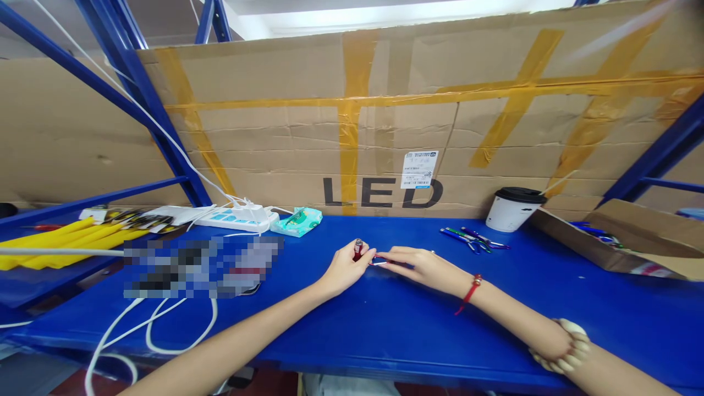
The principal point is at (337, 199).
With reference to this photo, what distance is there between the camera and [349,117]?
0.392m

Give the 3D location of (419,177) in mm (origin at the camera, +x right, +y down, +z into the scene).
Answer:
(217, -76, 459)

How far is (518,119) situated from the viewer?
35.9 cm

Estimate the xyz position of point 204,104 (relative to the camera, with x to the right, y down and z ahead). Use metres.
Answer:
(-0.306, -0.288, 0.399)

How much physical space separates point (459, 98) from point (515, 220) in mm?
392

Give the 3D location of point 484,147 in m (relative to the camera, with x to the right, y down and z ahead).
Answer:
(0.336, -0.157, 0.398)

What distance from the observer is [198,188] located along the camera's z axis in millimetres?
517

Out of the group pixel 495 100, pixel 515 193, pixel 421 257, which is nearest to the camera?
pixel 421 257

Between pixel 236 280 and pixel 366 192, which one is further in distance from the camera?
pixel 366 192

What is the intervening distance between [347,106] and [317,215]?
36.9cm

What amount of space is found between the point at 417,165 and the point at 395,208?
178 mm

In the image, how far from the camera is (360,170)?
468 millimetres

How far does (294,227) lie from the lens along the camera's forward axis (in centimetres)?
44.5

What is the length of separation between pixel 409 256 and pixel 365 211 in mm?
288

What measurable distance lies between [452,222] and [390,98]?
17.33 inches

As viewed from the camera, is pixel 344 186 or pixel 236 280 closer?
pixel 236 280

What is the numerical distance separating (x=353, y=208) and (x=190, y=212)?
475mm

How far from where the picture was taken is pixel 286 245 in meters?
0.423

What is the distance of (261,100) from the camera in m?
0.393

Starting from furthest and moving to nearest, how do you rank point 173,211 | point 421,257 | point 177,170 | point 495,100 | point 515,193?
1. point 173,211
2. point 177,170
3. point 515,193
4. point 495,100
5. point 421,257

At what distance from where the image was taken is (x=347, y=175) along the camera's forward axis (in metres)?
0.480

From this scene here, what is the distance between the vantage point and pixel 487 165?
42.1cm

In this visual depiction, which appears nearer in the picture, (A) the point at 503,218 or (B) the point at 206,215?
(A) the point at 503,218
